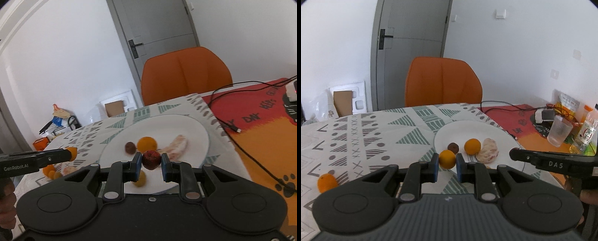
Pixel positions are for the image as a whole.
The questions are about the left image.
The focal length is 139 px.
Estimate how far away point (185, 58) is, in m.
0.685
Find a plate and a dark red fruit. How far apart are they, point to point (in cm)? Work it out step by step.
Plate: pixel (195, 129), depth ≈ 25.5 cm
Dark red fruit: pixel (151, 160), depth ≈ 12.5 cm
Offset across the image ≈ 8.4 cm
Depth offset = 25.5 − 12.5 = 13.0 cm
Straight-line distance = √(offset across the image² + depth offset²) = √(8.4² + 13.0²) = 15.5 cm
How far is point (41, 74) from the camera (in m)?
1.492
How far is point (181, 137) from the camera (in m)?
0.262
